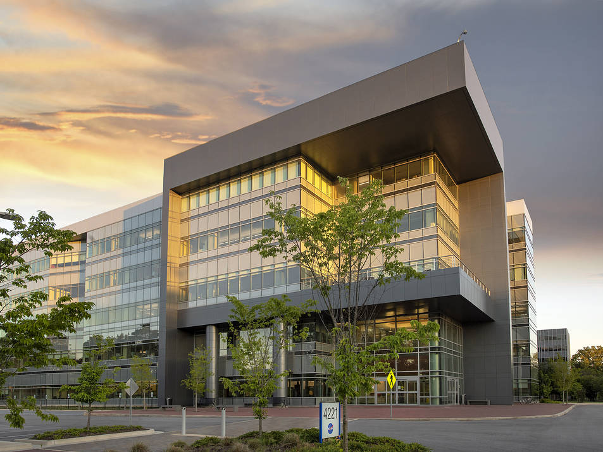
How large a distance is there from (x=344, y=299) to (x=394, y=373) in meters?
12.9

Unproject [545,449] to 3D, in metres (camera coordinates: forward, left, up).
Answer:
(17.47, -7.71, -7.07)

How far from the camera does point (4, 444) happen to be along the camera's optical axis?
68.1 feet

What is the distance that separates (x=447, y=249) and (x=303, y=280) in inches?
502

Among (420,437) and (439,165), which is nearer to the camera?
(420,437)

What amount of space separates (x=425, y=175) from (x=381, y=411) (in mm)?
19705

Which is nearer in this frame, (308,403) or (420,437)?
(420,437)

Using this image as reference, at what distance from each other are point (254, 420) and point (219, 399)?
2133 centimetres

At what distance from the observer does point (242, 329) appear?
25821mm

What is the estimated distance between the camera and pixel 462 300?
41526mm

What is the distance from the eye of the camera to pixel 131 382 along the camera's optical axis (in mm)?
29595

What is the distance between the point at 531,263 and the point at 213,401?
38935 millimetres

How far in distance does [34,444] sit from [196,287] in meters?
33.3

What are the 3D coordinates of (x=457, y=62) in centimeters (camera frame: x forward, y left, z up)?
(3848, -1084, 1132)

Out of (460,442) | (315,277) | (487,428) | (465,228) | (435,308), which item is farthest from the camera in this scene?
(465,228)

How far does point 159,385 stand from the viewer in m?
52.5

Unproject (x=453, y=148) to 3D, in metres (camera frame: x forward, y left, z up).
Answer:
(47.14, -12.95, 6.61)

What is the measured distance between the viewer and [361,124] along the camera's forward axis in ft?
142

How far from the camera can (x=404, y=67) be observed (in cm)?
4112

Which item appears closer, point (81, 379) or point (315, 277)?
point (315, 277)

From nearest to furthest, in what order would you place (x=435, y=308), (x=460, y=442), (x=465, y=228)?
(x=460, y=442)
(x=435, y=308)
(x=465, y=228)

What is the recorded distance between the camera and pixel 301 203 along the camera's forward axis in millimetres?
48254

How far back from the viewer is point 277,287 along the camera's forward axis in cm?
4831
